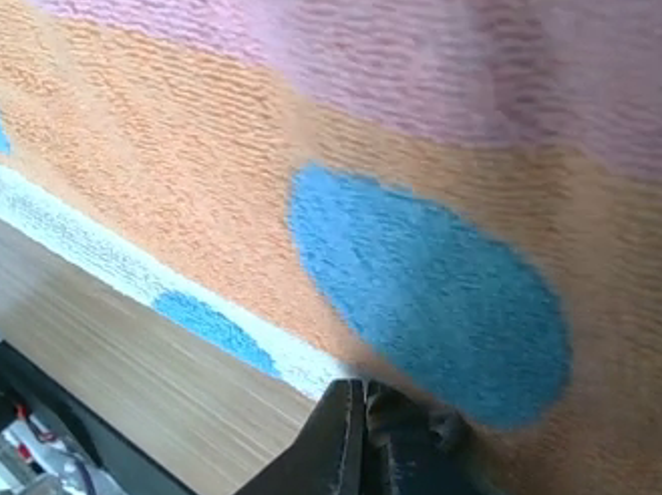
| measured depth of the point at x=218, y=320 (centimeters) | 18.8 |
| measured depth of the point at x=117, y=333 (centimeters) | 27.7 |
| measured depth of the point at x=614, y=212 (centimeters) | 7.9 |
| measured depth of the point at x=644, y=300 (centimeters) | 8.4 |
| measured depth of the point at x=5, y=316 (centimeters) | 43.3 |
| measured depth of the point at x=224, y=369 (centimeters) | 21.5 |
